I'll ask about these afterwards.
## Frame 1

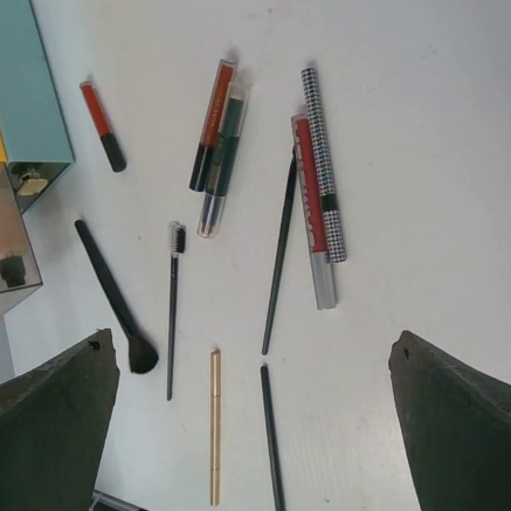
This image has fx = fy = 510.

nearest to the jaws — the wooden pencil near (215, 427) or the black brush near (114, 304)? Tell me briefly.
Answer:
My pick is the wooden pencil.
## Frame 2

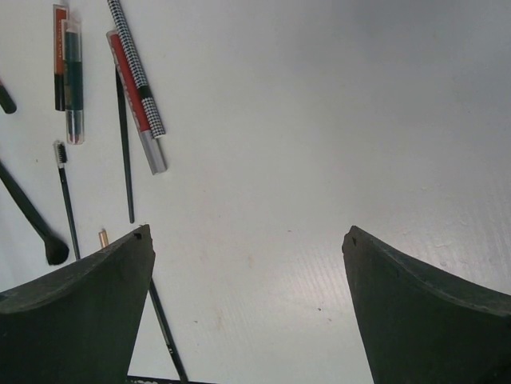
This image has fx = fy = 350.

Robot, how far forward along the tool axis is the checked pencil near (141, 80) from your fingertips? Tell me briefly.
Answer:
About 7.2 inches along the axis.
